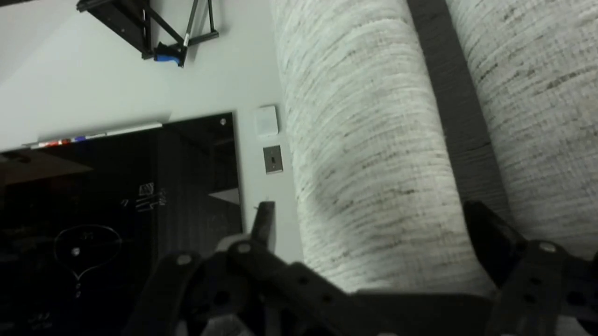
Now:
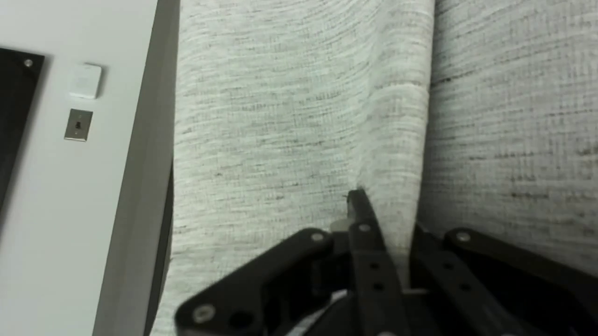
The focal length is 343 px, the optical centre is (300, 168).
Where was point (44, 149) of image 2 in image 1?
[255, 186]
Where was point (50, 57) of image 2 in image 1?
[235, 111]
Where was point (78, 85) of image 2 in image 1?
[262, 126]
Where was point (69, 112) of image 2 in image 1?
[262, 151]
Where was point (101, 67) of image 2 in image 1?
[274, 105]
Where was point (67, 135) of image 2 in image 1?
[268, 170]
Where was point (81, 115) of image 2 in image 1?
[272, 150]
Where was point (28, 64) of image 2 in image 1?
[223, 123]
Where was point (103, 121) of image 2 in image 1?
[289, 150]
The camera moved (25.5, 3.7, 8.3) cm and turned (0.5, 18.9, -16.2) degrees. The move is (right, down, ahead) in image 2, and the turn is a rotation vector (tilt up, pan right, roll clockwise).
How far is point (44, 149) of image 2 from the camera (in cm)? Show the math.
Same point in image 1: (255, 186)
Lens distortion: small
Without the rotation = (255, 186) rotated by (-0.5, -18.9, 16.2) degrees = (127, 159)
Disparity in x = 127 - 44 = 83 px
Pixels from centre = 127 - 300 = -173 px
Depth = (focal length * move right - pixels from centre * move ahead) / disparity = (343 * 25.5 - (-173) * 8.3) / 83 = (8746.5 - (-1435.9)) / 83 = 10182.4 / 83 = 122.7 cm
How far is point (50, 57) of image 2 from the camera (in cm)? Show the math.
Same point in image 1: (235, 111)
Lens distortion: small
Without the rotation = (235, 111) rotated by (-0.5, -18.9, 16.2) degrees = (129, 72)
Disparity in x = 129 - 50 = 79 px
Pixels from centre = 129 - 300 = -171 px
Depth = (focal length * move right - pixels from centre * move ahead) / disparity = (343 * 25.5 - (-171) * 8.3) / 79 = (8746.5 - (-1419.3)) / 79 = 10165.8 / 79 = 128.7 cm
